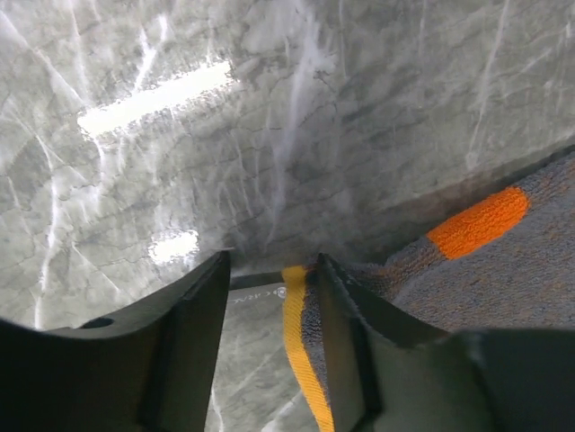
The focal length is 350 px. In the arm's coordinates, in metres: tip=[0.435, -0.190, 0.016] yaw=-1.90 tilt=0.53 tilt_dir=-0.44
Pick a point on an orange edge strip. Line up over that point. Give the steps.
Orange edge strip: at (294, 274)
Where the gripper would land: (272, 255)
Gap right in the image ≈ 0.010 m
Gap up in the image ≈ -0.009 m
Image right, in the arm's axes = (cos(yaw), sin(yaw)) = (cos(-1.90), sin(-1.90)) = (-0.323, -0.946)
Image up, in the arm's axes = (-sin(yaw), cos(yaw)) = (0.946, -0.323)
Move = gap right * image right + gap up * image up = 0.010 * (-0.323, -0.946) + (-0.009) * (0.946, -0.323) = (-0.012, -0.007) m
Target = tip + move = (0.435, -0.190) + (-0.012, -0.007) = (0.423, -0.197) m
Length of the move = sqrt((-0.012)^2 + (-0.007)^2) = 0.014 m
Lined up before the move (within 0.02 m)? 0.014 < 0.02, so yes
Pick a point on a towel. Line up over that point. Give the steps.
Towel: at (494, 267)
Where the gripper would land: (272, 255)
Gap right in the image ≈ 0.102 m
Gap up in the image ≈ -0.007 m
Image right, in the arm's axes = (cos(yaw), sin(yaw)) = (cos(-1.90), sin(-1.90)) = (-0.323, -0.946)
Image up, in the arm's axes = (-sin(yaw), cos(yaw)) = (0.946, -0.323)
Move = gap right * image right + gap up * image up = 0.102 * (-0.323, -0.946) + (-0.007) * (0.946, -0.323) = (-0.040, -0.094) m
Target = tip + move = (0.435, -0.190) + (-0.040, -0.094) = (0.395, -0.284) m
Length of the move = sqrt((-0.040)^2 + (-0.094)^2) = 0.102 m
Lined up before the move (within 0.02 m)? 0.102 >= 0.02, so no
